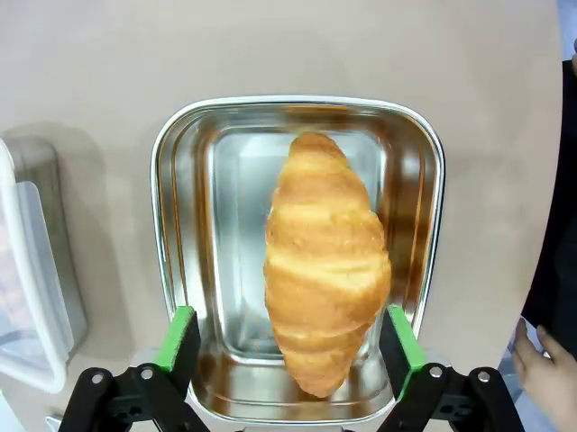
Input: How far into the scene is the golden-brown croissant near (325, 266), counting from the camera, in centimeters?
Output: 13.3cm
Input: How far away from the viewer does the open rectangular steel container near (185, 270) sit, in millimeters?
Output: 161mm
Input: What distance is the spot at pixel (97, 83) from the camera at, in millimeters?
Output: 171mm
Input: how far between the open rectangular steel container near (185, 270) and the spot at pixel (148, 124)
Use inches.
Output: 3.6in
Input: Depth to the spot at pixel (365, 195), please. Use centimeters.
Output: 14.4cm
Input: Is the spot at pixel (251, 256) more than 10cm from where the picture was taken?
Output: yep
